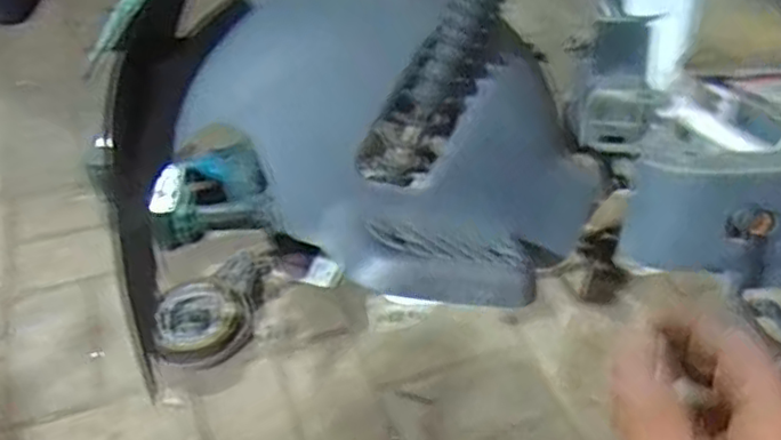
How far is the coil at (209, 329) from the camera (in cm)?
88.8
